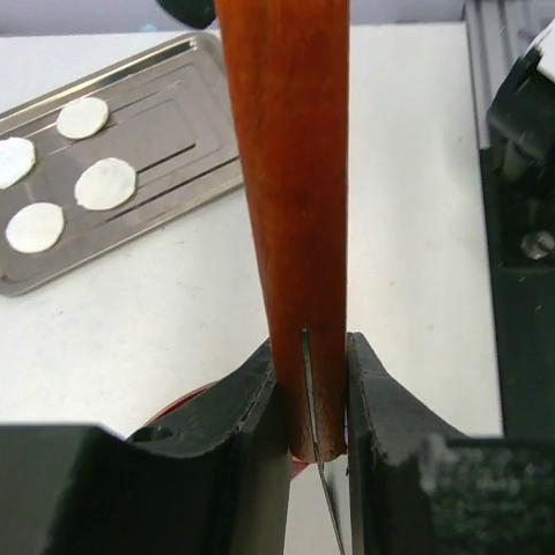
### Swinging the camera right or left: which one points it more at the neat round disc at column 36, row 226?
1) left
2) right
1) left

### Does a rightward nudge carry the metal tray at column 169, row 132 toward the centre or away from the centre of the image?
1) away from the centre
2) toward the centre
2) toward the centre

